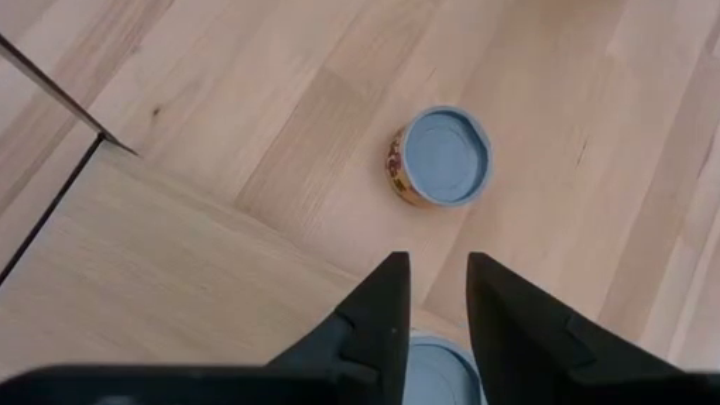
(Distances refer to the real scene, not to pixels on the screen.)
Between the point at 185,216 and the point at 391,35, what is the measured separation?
0.615 ft

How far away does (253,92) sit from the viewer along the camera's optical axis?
291 millimetres

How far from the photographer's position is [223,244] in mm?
234

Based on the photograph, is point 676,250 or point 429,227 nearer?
point 429,227

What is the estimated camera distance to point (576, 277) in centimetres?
34.7

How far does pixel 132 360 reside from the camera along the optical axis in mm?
218

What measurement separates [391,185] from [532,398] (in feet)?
0.823

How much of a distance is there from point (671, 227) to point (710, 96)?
0.140m

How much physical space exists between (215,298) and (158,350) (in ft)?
0.109

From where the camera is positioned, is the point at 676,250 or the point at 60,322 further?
the point at 676,250

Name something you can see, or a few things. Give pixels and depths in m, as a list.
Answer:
- low pale-blue-topped can (438, 157): 0.293 m
- blue-topped can (434, 388): 0.171 m

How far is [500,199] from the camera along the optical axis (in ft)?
1.096

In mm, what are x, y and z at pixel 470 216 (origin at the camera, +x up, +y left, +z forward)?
(-10, -80, 326)

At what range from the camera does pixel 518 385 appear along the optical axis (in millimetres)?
67

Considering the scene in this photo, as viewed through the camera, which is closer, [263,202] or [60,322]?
[60,322]

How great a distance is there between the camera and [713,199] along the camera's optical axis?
0.396 meters

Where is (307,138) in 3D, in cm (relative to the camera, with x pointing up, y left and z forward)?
(4.1, 3.3, 29.8)

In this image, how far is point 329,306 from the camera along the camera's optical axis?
0.805ft
